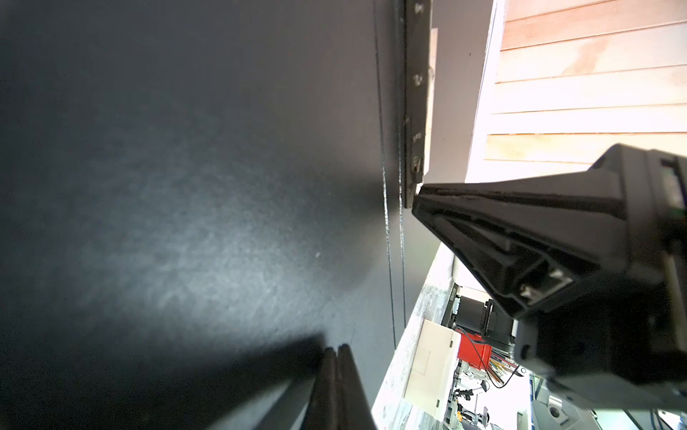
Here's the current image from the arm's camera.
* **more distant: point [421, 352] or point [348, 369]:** Point [421, 352]
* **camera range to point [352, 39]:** 7.0 cm
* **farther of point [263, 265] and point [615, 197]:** Point [615, 197]
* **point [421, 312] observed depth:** 26.9 cm
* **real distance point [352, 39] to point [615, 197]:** 11.8 cm
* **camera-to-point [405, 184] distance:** 14.0 cm
